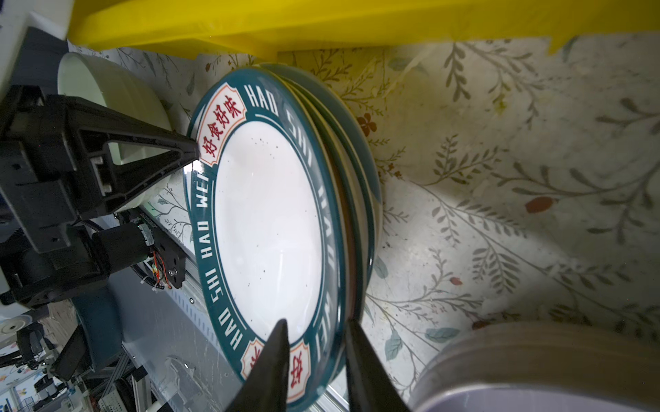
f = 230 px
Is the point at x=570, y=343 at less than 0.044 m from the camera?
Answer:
No
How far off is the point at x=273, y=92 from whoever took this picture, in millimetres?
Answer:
In this image, the depth of the point at x=273, y=92 is roughly 116 mm.
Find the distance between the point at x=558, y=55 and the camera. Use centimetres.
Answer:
The z-distance from the camera to the point at x=558, y=55 is 10.3 cm.
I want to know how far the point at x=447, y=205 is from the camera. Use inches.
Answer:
The distance from the camera to the point at x=447, y=205 is 5.5 in.
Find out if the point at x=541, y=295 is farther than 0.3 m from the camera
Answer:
No
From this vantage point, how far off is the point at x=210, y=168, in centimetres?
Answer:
In camera coordinates, the point at x=210, y=168 has a depth of 19.9 cm.
